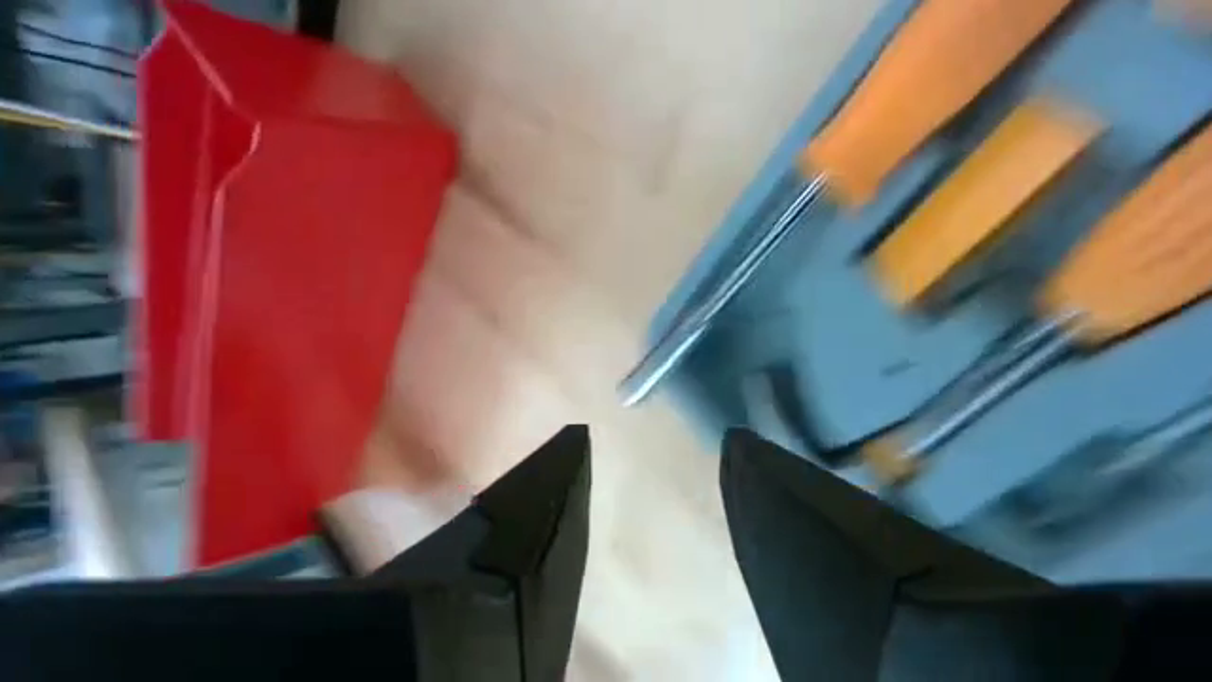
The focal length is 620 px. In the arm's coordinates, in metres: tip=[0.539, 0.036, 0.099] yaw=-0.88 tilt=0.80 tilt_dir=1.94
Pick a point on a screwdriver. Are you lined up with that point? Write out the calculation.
Screwdriver: at (961, 38)
Spot straight below the gripper: (849, 393)
Offset right in the picture ~ 0.026 m
Offset up in the picture ~ 0.083 m
Picture right, in the arm's axes = (cos(yaw), sin(yaw)) = (cos(-0.88), sin(-0.88)) = (0.637, -0.771)
Picture up, in the arm's axes = (-sin(yaw), cos(yaw)) = (0.771, 0.637)
Move = offset right * picture right + offset up * picture up = 0.026 * (0.637, -0.771) + 0.083 * (0.771, 0.637) = (0.081, 0.033) m
Target = tip + move = (0.539, 0.036) + (0.081, 0.033) = (0.620, 0.069) m
Length of the move = sqrt(0.081**2 + 0.033**2) = 0.087 m
Lined up (within 0.02 m)? 0.087 >= 0.02, so no
